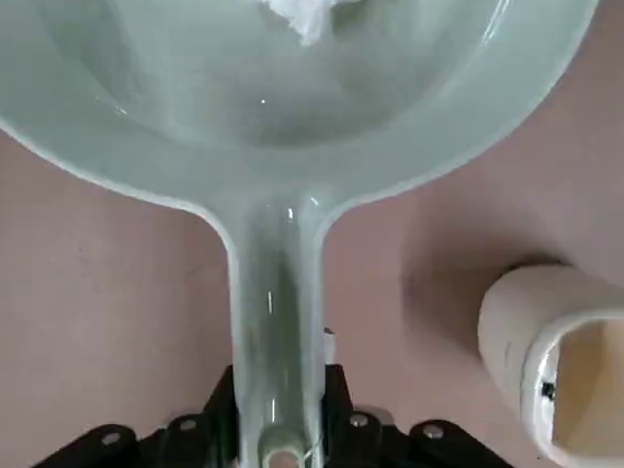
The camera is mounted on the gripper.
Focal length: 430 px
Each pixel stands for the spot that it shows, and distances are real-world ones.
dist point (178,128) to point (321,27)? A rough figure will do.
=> ~7 centimeters
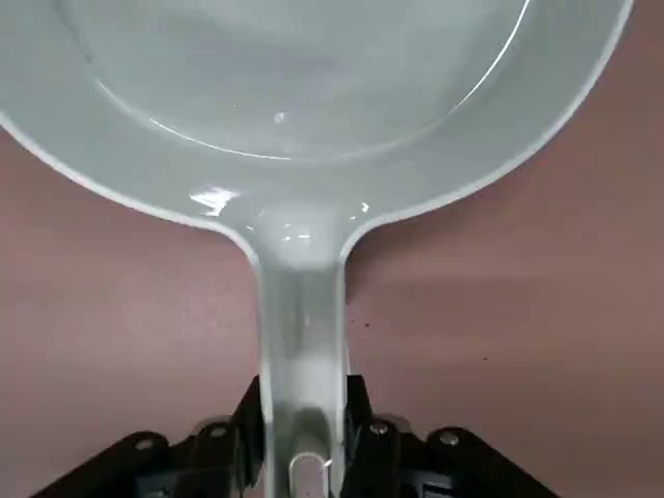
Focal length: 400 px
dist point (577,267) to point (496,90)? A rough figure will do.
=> ~12 centimeters
